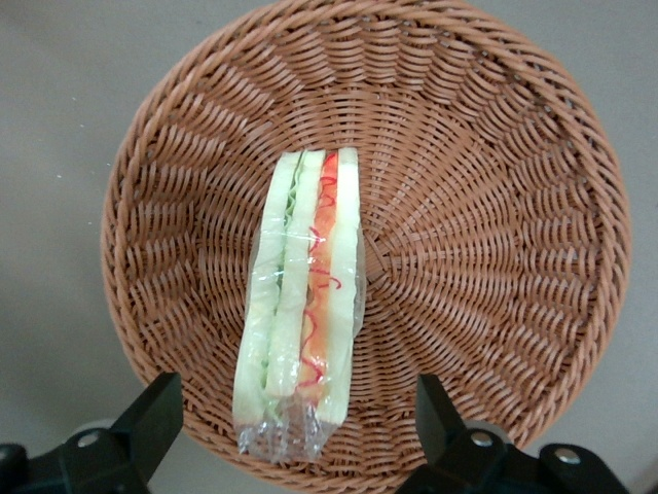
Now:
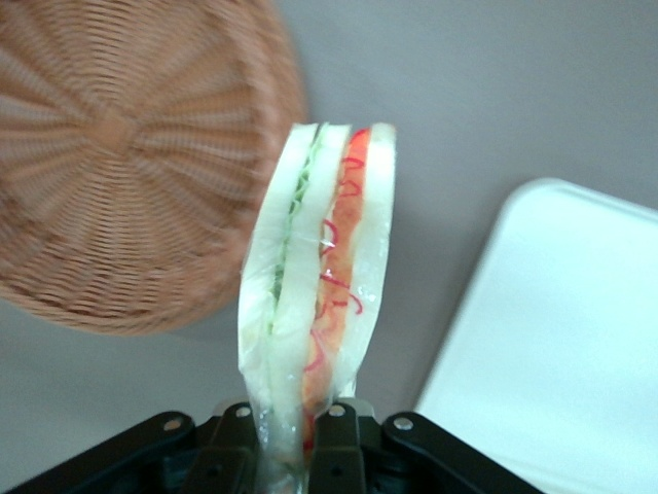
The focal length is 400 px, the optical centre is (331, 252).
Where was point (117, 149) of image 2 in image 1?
hidden
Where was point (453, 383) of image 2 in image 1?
out of view
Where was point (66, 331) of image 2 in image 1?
hidden
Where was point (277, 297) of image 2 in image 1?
moved
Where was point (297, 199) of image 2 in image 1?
moved
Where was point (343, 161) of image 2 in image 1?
moved
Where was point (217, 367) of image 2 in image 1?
out of view
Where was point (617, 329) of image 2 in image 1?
out of view
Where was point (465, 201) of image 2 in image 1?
out of view
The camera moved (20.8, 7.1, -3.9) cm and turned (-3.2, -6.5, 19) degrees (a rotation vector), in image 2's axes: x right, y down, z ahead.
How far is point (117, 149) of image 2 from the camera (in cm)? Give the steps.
Same point in image 1: hidden, so can't triangulate
Depth ≈ 30.2 cm
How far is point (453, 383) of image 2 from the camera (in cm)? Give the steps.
Same point in image 1: out of view, so can't triangulate
Depth ≈ 35.3 cm
